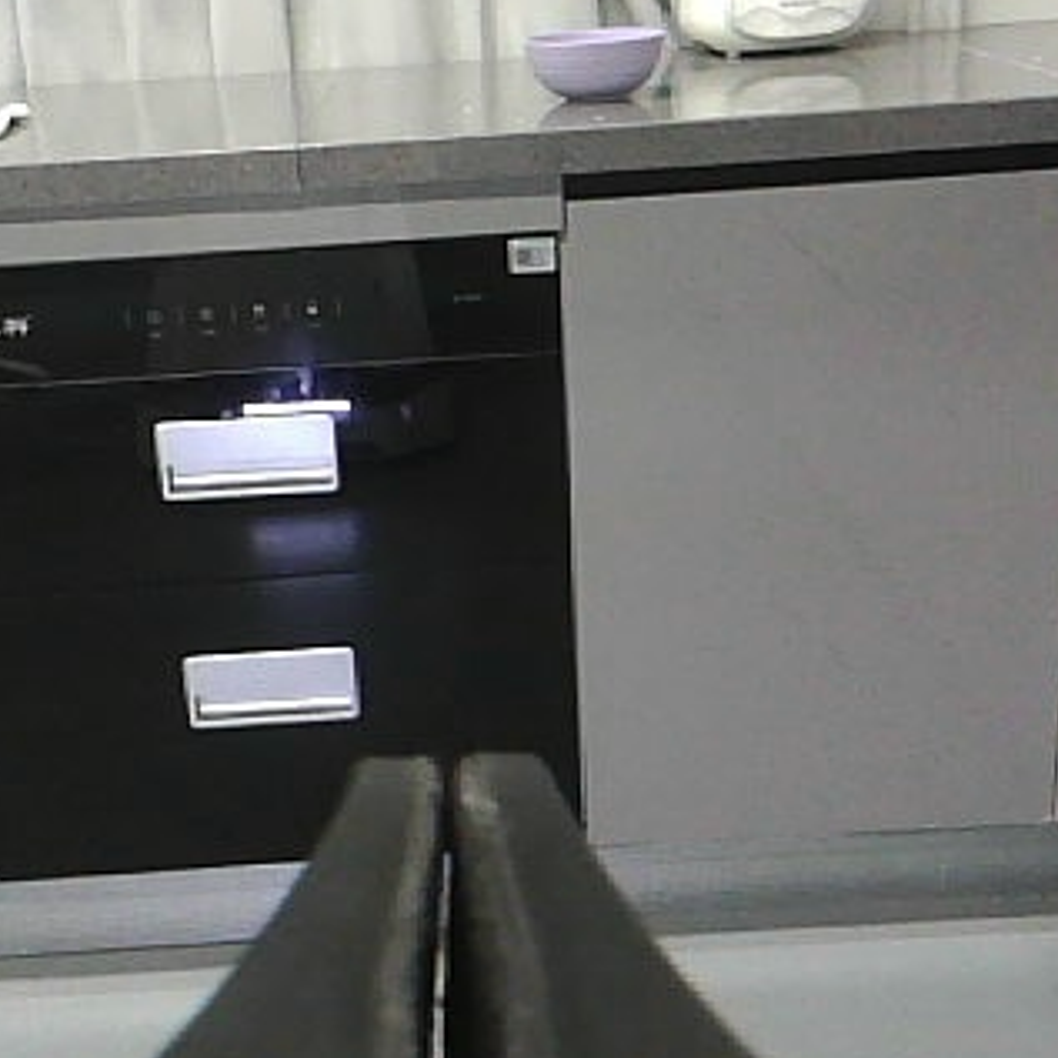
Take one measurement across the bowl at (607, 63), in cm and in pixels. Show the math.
Physical size ≈ 11.4 cm
Edge pixels: (532, 63), (655, 63)
Size in pixels = 655 - 532 = 123 px
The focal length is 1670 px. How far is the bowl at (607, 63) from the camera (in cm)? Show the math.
Depth = focal length * physical size / size in pixels = 1670 * 11.4 / 123 = 154.8 cm
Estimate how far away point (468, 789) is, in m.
0.111
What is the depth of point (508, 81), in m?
1.782
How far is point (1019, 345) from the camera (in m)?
1.495
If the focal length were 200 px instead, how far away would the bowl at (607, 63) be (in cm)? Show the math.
Depth = focal length * physical size / size in pixels = 200 * 11.4 / 123 = 18.5 cm
